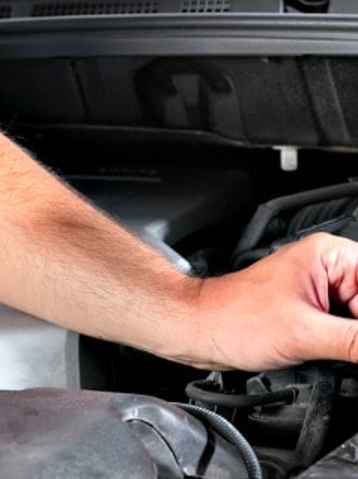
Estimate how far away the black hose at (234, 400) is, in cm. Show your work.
Endpoints: (185, 391), (292, 400)
Real span ≈ 9.5 cm
Span in pixels = sqrt((292 - 185)^2 + (400 - 391)^2) = 107 px
Focal length ≈ 1390 px
Distance from the camera = focal length * real span / span in pixels = 1390 * 9.5 / 107 = 123.4 cm
